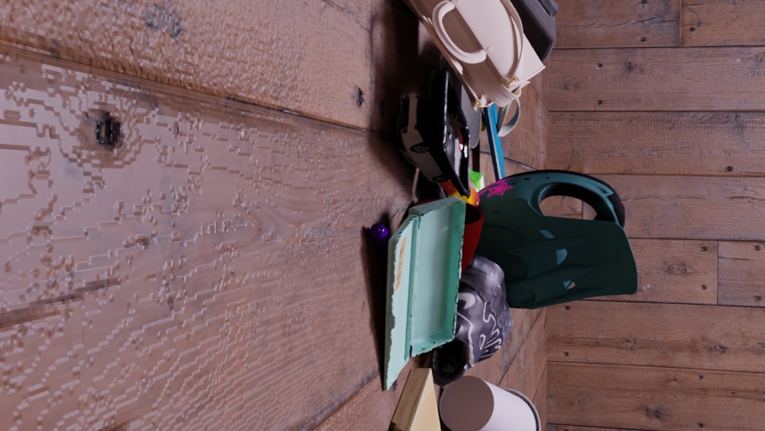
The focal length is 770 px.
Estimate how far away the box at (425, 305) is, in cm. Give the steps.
Edge pixels: (410, 208), (394, 383)
Real span ≈ 19.1 cm
Span in the image = √((410 − 394)² + (383 − 208)²) = 176 px
Distance = focal length × real span ÷ span in the image = 770 × 19.1 ÷ 176 = 83.6 cm
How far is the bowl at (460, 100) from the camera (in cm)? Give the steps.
Edge pixels: (433, 72), (480, 140)
Real span ≈ 11.1 cm
Span in the image = √((480 − 433)² + (140 − 72)²) = 83 px
Distance = focal length × real span ÷ span in the image = 770 × 11.1 ÷ 83 = 103.0 cm
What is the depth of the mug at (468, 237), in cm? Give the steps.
Edge pixels: (419, 201), (466, 267)
Real span ≈ 10.0 cm
Span in the image = √((466 − 419)² + (267 − 201)²) = 81 px
Distance = focal length × real span ÷ span in the image = 770 × 10.0 ÷ 81 = 95.1 cm
